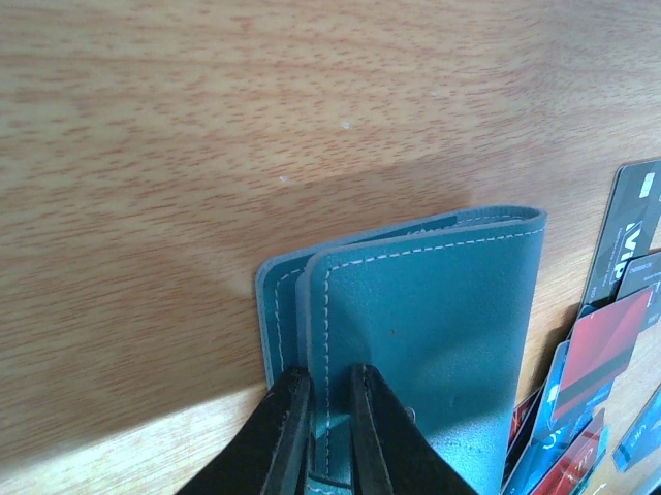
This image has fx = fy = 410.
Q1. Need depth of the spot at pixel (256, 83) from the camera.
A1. 74 mm.

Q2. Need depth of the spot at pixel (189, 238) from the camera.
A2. 77 mm.

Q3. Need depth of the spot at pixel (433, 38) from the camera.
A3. 92 mm.

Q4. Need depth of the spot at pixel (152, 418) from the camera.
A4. 86 mm.

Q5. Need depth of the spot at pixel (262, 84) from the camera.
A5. 75 mm.

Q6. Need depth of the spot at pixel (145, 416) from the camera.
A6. 85 mm.

